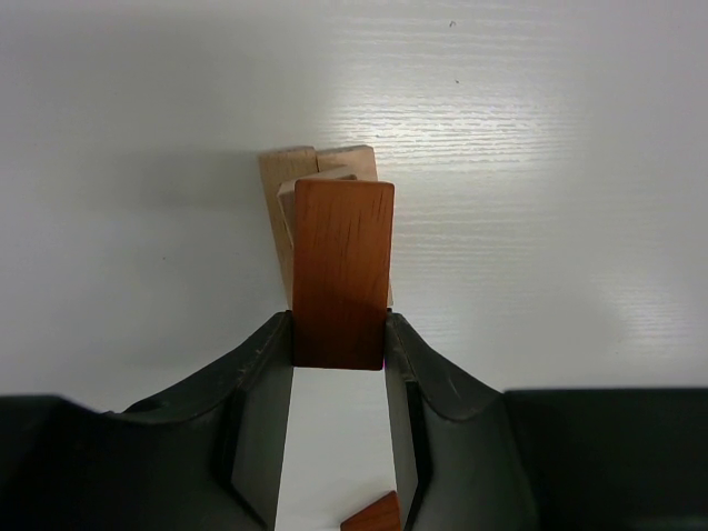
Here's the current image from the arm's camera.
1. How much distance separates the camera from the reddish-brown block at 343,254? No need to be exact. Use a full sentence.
The distance from the camera to the reddish-brown block at 343,254 is 13 centimeters.
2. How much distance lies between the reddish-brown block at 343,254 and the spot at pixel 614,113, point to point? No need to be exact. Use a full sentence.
Measured point to point, the reddish-brown block at 343,254 and the spot at pixel 614,113 are 16 centimeters apart.
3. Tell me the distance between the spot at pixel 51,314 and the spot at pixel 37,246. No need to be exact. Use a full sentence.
The estimated distance from the spot at pixel 37,246 to the spot at pixel 51,314 is 3 centimeters.
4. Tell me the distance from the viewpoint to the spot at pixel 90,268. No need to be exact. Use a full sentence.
Along the camera's viewing axis, the spot at pixel 90,268 is 20 centimeters out.
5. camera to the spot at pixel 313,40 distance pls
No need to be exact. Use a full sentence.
The z-distance from the camera to the spot at pixel 313,40 is 18 centimeters.
